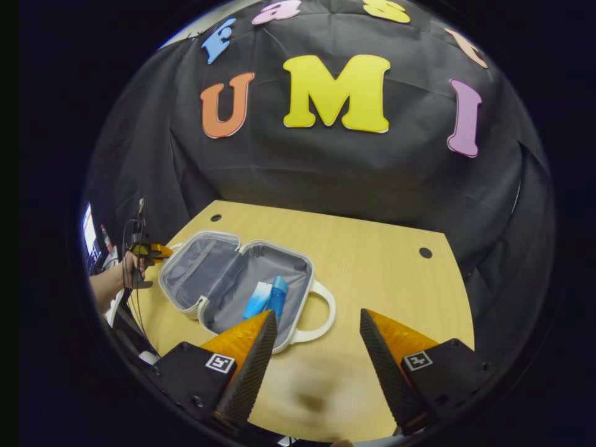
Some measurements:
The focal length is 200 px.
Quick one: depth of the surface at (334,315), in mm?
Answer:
406 mm
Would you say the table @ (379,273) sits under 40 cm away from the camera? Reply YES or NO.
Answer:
NO
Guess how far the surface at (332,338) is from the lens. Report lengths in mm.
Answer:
371 mm
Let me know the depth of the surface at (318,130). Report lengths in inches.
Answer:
25.3 in
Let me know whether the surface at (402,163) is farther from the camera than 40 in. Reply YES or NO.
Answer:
NO
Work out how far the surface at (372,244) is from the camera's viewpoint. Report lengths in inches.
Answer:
25.2 in
